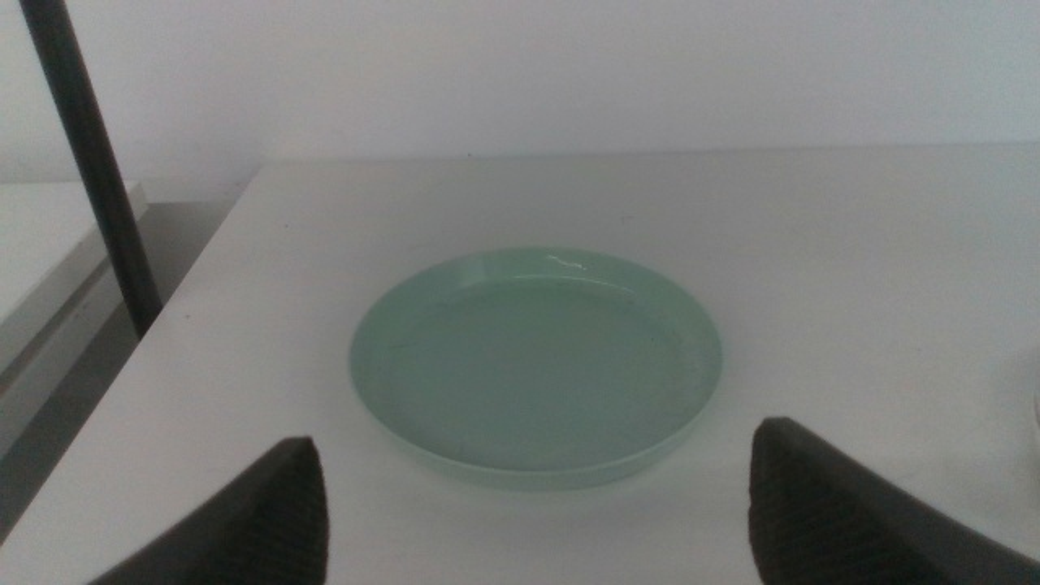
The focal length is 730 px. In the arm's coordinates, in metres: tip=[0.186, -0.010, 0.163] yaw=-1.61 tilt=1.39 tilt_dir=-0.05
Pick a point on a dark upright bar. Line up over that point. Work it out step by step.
Dark upright bar: at (90, 155)
Where the gripper would land: below the image
Error right in the image: about -0.226 m
Error up in the image: about 0.284 m
Image right, in the arm's axes = (cos(yaw), sin(yaw)) = (cos(-1.61), sin(-1.61)) = (-0.039, -0.999)
Image up, in the arm's axes = (-sin(yaw), cos(yaw)) = (0.999, -0.039)
Move = error right * image right + error up * image up = -0.226 * (-0.039, -0.999) + 0.284 * (0.999, -0.039) = (0.293, 0.215) m
Target = tip + move = (0.186, -0.010) + (0.293, 0.215) = (0.479, 0.205) m
Distance to move = sqrt(0.293^2 + 0.215^2) = 0.363 m
Lined up to begin with (within 0.02 m)? 0.363 >= 0.02, so no
